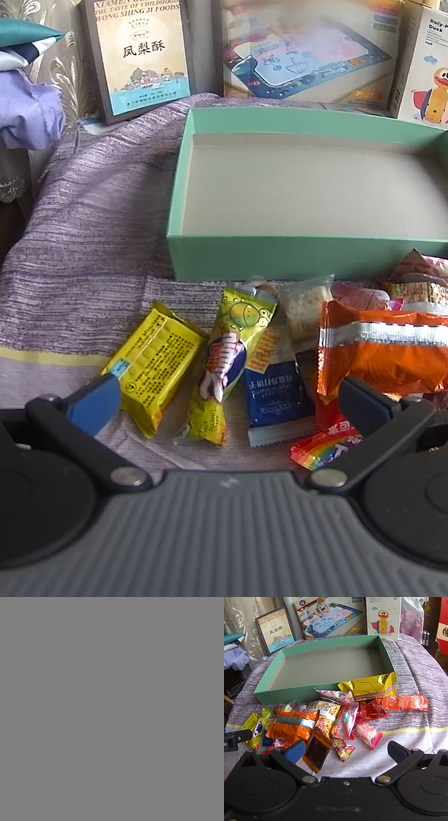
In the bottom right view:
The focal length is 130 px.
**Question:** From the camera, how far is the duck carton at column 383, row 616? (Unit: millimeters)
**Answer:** 384 mm from the camera.

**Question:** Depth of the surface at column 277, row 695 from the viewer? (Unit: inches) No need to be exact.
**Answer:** It's about 12 in away.

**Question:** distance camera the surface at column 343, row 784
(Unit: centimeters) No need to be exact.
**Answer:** It's 5 cm away.

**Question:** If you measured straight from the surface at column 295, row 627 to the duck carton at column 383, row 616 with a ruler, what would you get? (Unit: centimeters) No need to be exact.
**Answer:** About 42 cm apart.

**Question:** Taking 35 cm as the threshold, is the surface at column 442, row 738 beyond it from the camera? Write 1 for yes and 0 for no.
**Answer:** 0

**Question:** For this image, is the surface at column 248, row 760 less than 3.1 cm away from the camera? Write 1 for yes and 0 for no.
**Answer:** 0

